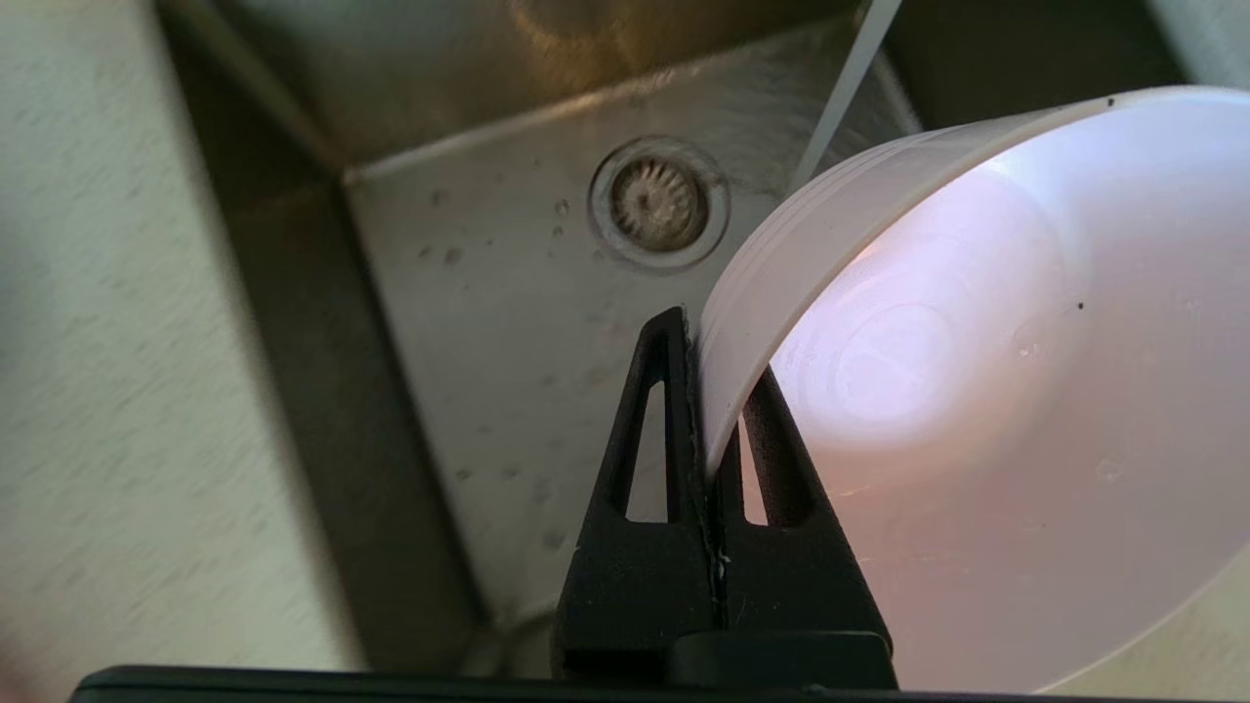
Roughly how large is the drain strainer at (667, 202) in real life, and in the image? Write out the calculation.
Actual span ~ 11.6 cm
Opposite edges: (589, 202), (728, 202)
Span in the image = 728 - 589 = 139 px
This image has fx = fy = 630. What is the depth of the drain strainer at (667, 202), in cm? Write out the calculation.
Distance from the camera = focal length * actual span / span in the image = 630 * 11.6 / 139 = 52.6 cm
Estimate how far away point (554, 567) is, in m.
0.476
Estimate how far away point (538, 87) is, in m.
0.499
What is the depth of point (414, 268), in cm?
50.6
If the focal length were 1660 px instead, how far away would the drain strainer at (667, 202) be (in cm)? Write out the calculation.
Distance from the camera = focal length * actual span / span in the image = 1660 * 11.6 / 139 = 138.5 cm
